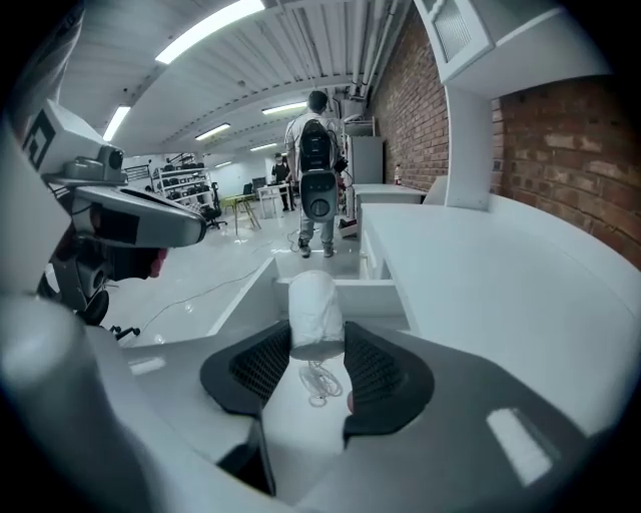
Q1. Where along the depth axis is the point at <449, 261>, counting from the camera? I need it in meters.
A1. Estimated at 0.184 m.

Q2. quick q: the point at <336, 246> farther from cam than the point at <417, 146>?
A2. yes

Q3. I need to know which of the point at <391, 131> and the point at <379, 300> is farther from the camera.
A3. Probably the point at <391, 131>.

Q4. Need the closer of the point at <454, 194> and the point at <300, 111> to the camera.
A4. The point at <454, 194>, by the look of it.

